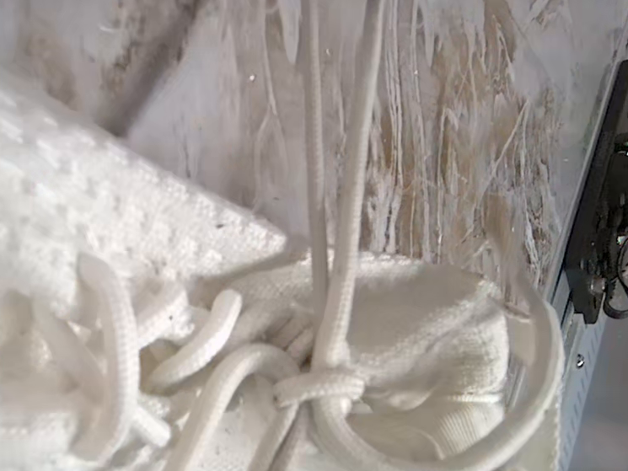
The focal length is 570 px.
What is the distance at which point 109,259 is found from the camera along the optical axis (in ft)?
0.291

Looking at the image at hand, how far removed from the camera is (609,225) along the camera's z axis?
463 mm

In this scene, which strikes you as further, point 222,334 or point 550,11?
point 550,11

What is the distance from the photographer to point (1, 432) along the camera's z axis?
7.2 cm

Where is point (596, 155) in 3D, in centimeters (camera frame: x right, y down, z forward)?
(18.7, -4.5, 46.5)

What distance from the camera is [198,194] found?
10.5cm

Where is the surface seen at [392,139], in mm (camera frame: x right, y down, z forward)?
(26, -31, 230)

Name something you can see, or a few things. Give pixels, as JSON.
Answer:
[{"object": "knot", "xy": [319, 389]}]

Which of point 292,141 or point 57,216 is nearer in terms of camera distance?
point 57,216

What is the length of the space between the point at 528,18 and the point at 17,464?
1.108 feet

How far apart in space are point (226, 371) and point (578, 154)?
1.276 ft

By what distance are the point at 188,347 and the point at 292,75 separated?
10.1 cm

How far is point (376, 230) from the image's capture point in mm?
219

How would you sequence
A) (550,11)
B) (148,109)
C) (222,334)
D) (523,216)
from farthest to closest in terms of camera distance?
(550,11) > (523,216) > (148,109) > (222,334)

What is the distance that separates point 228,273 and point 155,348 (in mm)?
21

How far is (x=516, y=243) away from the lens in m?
0.342

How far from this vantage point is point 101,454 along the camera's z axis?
0.081 metres

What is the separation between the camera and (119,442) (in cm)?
8.3
